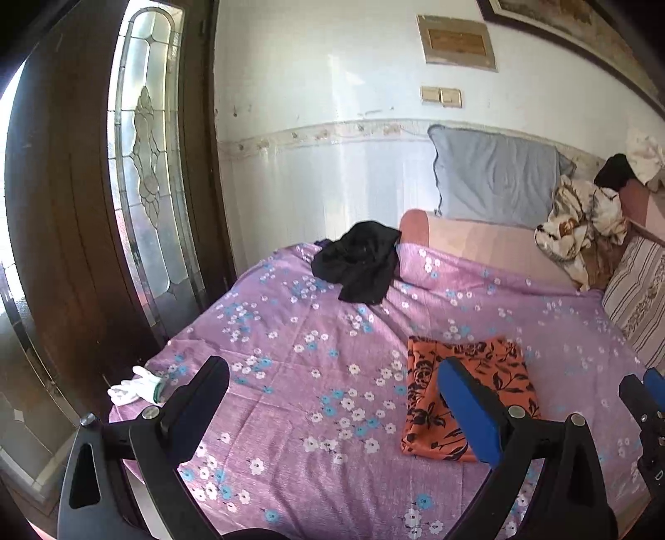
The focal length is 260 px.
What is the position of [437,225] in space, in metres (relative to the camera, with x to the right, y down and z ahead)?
(0.362, -0.205, 0.807)

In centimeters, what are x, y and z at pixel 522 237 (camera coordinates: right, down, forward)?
(66.2, -16.4, 69.7)

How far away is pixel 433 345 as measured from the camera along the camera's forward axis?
44.7cm

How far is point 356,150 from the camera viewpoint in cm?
95.9

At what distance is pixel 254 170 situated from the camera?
1123 mm

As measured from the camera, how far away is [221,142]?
1097 mm

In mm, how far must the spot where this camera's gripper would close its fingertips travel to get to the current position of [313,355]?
398

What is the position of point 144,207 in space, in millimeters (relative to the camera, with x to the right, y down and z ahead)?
(-693, -288, 724)

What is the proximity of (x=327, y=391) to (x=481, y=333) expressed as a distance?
0.397 m

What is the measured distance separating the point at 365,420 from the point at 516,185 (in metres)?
0.933

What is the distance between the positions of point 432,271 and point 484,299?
18.9 centimetres

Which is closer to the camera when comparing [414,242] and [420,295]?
[420,295]

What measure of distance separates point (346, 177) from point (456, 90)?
629 mm

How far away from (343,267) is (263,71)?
3.475ft

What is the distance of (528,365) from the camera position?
41.5 centimetres

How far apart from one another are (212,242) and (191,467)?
41.19 inches

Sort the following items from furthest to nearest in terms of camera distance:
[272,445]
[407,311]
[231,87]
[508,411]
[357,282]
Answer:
[231,87] → [357,282] → [407,311] → [272,445] → [508,411]

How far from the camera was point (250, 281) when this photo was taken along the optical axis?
2.770 ft

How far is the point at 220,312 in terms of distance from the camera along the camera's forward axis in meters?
0.680

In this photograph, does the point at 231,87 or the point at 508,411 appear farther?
the point at 231,87

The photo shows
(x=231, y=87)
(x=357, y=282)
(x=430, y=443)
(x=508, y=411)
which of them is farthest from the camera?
(x=231, y=87)

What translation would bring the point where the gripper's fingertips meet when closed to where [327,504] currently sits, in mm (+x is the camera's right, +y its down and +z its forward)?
(-5, 239, 102)

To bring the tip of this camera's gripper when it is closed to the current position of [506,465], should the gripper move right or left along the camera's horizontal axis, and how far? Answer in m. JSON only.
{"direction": "right", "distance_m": 0.046}

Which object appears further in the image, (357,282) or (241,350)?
(357,282)

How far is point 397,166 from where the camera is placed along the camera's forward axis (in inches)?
36.86

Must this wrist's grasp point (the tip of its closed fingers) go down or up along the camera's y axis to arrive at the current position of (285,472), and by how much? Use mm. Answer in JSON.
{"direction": "down", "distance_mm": 219}

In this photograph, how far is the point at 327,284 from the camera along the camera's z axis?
2.591 feet
